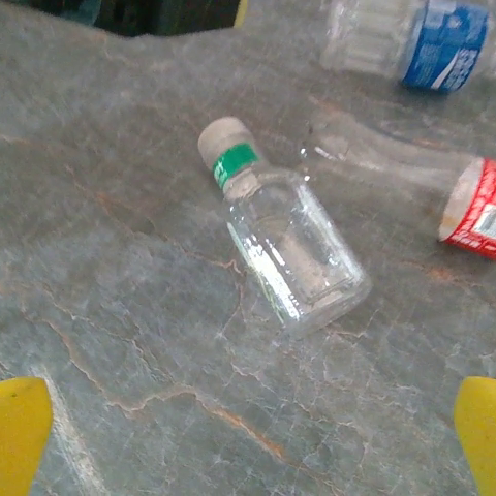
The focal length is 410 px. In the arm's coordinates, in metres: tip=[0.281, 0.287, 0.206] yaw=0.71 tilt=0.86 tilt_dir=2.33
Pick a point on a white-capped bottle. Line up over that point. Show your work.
White-capped bottle: pixel (312, 278)
Where the gripper would land: (265, 408)
Offset right in the picture: about 0.029 m
Offset up in the picture: about 0.070 m
Picture right, in the arm's axes = (cos(yaw), sin(yaw)) = (cos(0.71), sin(0.71)) = (0.758, 0.652)
Picture up, in the arm's axes = (-sin(yaw), cos(yaw)) = (-0.652, 0.758)
Move = offset right * picture right + offset up * picture up = 0.029 * (0.758, 0.652) + 0.070 * (-0.652, 0.758) = (-0.024, 0.072) m
Target = tip + move = (0.281, 0.287) + (-0.024, 0.072) = (0.257, 0.359) m
Distance to move = sqrt((-0.024)^2 + 0.072^2) = 0.076 m
Lined up to begin with (within 0.02 m)? 0.076 >= 0.02, so no
